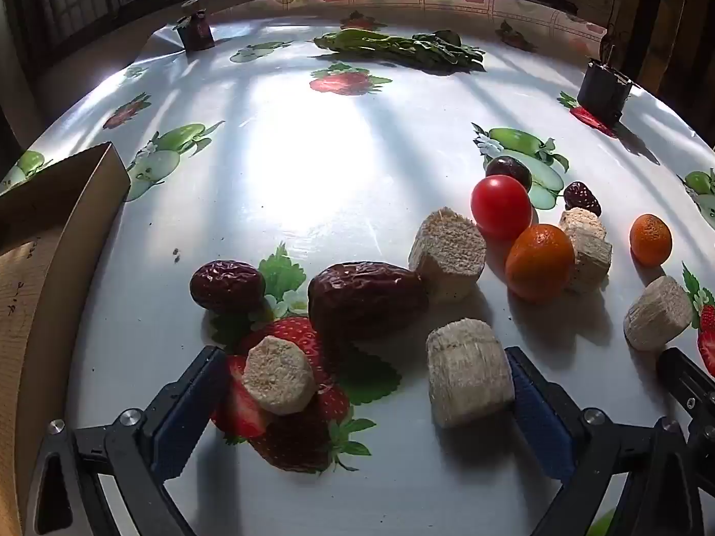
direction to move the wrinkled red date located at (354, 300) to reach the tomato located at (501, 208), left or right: right
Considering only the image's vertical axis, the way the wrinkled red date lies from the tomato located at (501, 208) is down.
